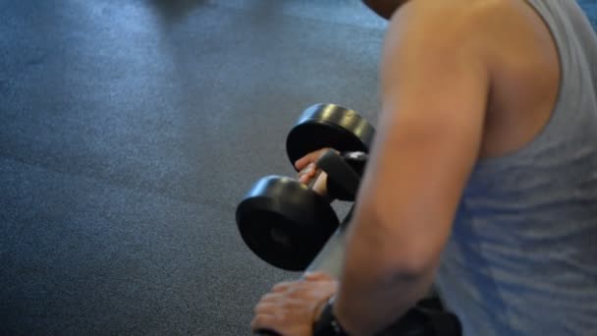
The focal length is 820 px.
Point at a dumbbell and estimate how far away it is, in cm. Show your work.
Position in the image: (297, 204)
Endpoints: (263, 259), (348, 110)
Size in pixels = √((348 − 263)² + (259 − 110)²) = 172 px
Real size ≈ 28.0 cm
Depth = focal length × real size / size in pixels = 820 × 28.0 / 172 = 133.5 cm
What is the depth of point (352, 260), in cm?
91.1
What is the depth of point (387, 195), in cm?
86.3
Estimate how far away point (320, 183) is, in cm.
144.9
